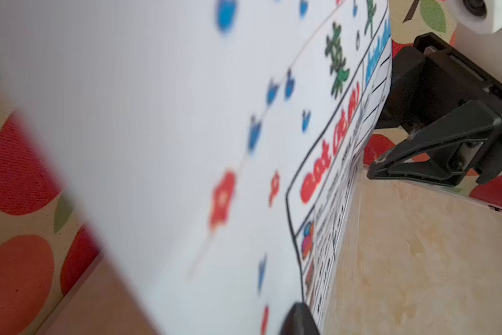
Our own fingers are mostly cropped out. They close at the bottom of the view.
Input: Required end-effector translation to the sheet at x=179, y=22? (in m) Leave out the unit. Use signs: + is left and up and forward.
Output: [0.013, 0.081, -0.018]
